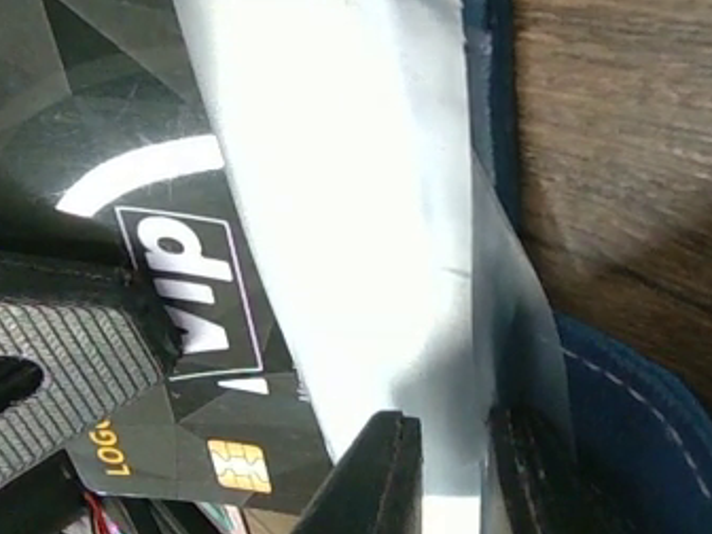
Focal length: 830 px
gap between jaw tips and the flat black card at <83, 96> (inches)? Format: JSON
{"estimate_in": 2.3}
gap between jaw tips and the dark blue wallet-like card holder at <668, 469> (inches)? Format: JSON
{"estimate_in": 1.2}
